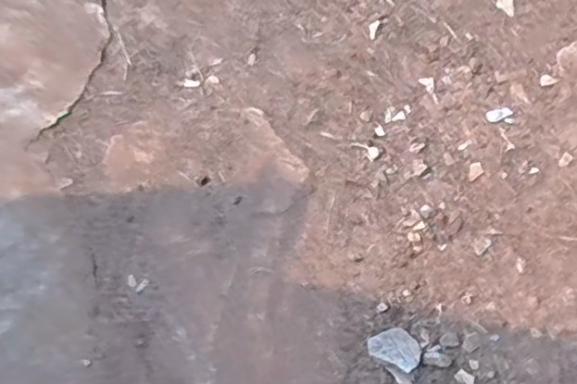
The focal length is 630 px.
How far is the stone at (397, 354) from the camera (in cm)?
104.7
